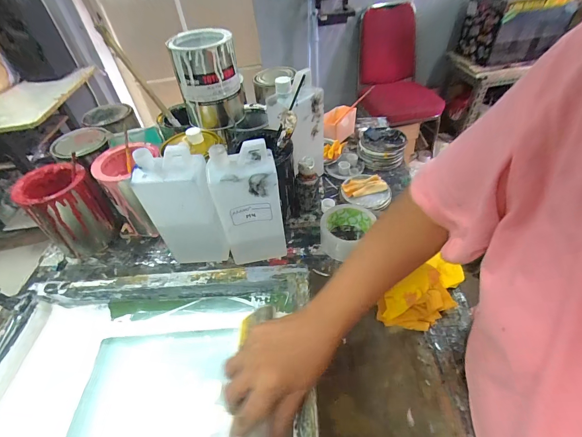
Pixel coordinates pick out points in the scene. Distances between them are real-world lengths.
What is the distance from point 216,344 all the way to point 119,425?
5.66 inches

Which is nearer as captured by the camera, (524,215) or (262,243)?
(524,215)

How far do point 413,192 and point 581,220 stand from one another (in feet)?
0.64

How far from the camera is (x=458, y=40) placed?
2.14 metres

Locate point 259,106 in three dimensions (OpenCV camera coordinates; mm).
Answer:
(-65, -232, 622)

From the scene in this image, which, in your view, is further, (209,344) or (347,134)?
(347,134)

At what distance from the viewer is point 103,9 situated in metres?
1.62

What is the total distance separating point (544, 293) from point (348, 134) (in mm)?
660

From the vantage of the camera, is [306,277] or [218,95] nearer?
[306,277]

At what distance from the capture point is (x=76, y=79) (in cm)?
162.4

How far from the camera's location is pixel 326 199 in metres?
0.61

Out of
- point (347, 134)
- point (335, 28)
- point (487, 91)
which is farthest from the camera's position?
point (335, 28)

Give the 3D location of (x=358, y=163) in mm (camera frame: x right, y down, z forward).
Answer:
(157, -127, 698)

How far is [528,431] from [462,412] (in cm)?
13.1

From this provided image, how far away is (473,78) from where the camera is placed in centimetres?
176.8

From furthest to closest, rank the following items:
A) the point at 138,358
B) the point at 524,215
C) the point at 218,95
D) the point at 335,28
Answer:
the point at 335,28
the point at 218,95
the point at 138,358
the point at 524,215

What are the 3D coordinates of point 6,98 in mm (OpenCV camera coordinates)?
(-1367, -578, 1443)

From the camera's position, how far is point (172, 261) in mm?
551

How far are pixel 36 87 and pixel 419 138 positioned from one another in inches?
86.37

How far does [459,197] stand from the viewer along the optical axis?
12.79 inches

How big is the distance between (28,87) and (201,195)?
5.640 ft

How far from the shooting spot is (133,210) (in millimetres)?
530

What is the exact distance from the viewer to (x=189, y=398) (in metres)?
0.40
